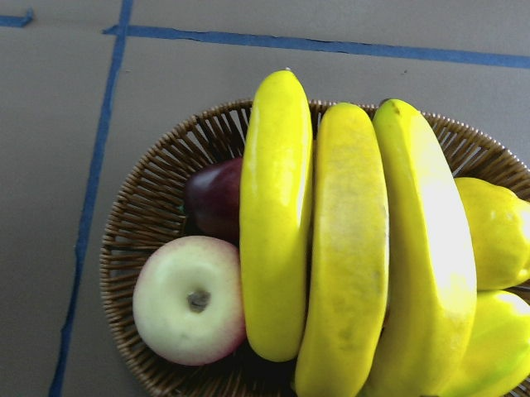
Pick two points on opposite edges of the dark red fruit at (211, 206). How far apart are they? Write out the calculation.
Real size ~ 4.7 cm
Edges: (210, 235), (213, 164)
Apparent size = sqrt((213 - 210)**2 + (235 - 164)**2) = 71 px
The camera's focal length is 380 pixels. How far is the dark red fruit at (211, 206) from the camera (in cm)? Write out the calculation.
Depth = focal length * real size / apparent size = 380 * 4.7 / 71 = 25.2 cm
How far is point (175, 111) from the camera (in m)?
0.322
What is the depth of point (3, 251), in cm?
32.0
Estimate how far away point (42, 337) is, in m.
0.309
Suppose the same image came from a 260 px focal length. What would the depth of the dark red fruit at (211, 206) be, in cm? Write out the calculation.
Depth = focal length * real size / apparent size = 260 * 4.7 / 71 = 17.2 cm
